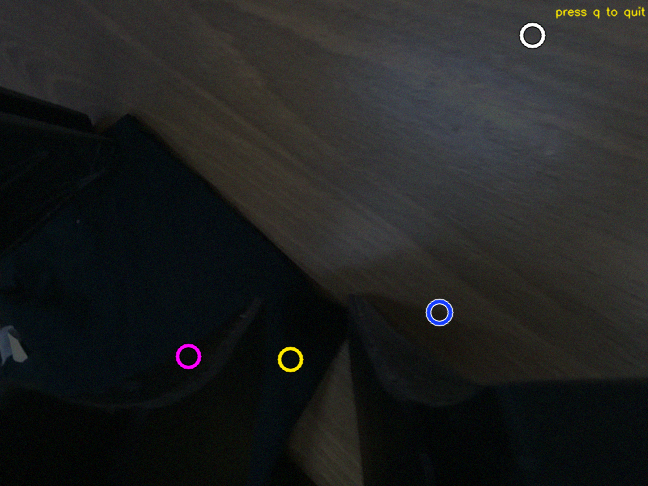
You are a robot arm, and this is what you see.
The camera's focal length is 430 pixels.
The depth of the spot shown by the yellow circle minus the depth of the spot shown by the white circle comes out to 5.7 centimeters.
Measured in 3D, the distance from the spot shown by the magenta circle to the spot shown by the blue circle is 7.6 centimeters.
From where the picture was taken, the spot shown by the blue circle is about 13.1 centimeters away.
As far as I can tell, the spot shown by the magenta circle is 9.1 centimeters from the camera.
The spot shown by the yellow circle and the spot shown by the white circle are 13.2 centimeters apart.
